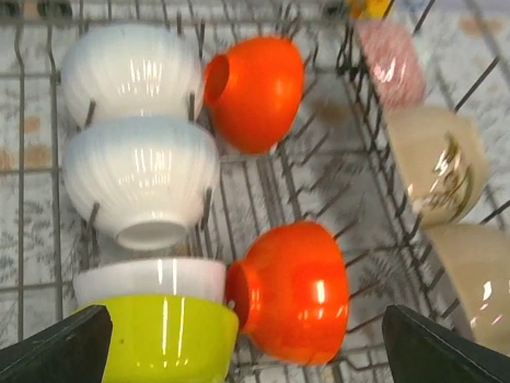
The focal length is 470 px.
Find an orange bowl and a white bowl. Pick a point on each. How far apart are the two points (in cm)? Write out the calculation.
Orange bowl: at (287, 293), depth ≈ 31.5 cm
White bowl: at (132, 67), depth ≈ 34.6 cm
Offset across the image ≈ 19.8 cm
Depth offset = 34.6 - 31.5 = 3.1 cm
Total distance = sqrt(offset across the image^2 + depth offset^2) = sqrt(19.8^2 + 3.1^2) = 20.0 cm
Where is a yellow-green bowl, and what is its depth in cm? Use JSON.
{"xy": [174, 332], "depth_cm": 27.5}
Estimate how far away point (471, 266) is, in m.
0.324
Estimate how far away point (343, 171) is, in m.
0.512
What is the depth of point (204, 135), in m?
0.344
